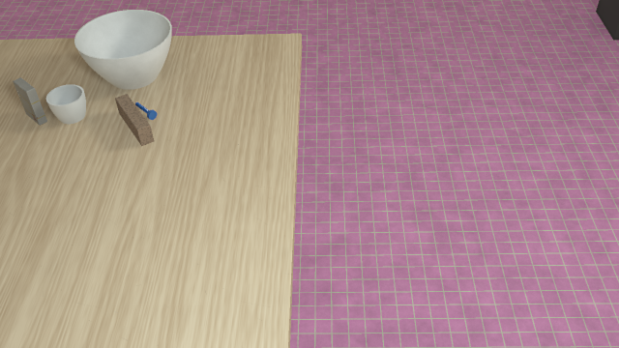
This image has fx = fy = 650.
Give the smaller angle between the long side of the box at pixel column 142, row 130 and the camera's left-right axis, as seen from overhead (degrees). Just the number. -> 58
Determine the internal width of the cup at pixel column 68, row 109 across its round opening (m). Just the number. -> 0.05
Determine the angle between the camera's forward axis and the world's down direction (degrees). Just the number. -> 47
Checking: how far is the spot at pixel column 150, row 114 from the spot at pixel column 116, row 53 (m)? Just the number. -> 0.17
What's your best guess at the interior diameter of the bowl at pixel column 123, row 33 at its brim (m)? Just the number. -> 0.14
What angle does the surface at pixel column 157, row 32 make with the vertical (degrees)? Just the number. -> 22
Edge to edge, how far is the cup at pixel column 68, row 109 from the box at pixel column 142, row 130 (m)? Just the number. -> 0.04
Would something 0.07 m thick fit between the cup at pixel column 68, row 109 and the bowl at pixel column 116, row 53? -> no
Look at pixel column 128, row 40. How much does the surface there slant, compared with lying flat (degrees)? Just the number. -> 63
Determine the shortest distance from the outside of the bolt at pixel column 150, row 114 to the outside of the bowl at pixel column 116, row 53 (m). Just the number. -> 0.04
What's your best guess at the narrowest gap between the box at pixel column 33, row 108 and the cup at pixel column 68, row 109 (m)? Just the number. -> 0.01
